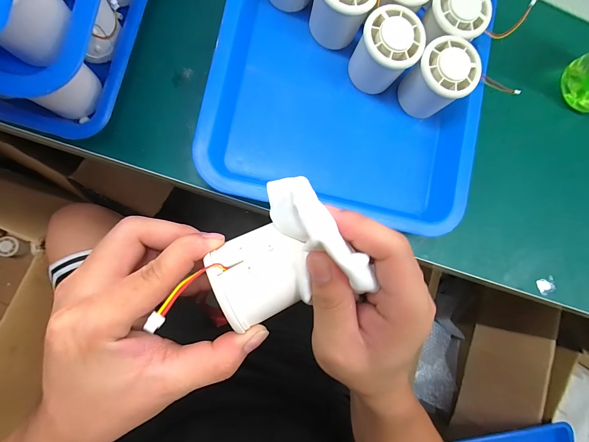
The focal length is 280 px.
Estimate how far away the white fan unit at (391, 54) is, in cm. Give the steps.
Endpoints: (406, 8), (370, 94)
Physical size ≈ 9.2 cm
Size in the image = √((406 - 370)² + (94 - 8)²) = 93 px
Depth = focal length · physical size / size in the image = 280 · 9.2 / 93 = 27.7 cm
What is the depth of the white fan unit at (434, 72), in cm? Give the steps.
Endpoints: (468, 41), (413, 117)
Physical size ≈ 9.3 cm
Size in the image = √((468 - 413)² + (117 - 41)²) = 94 px
Depth = focal length · physical size / size in the image = 280 · 9.3 / 94 = 27.7 cm
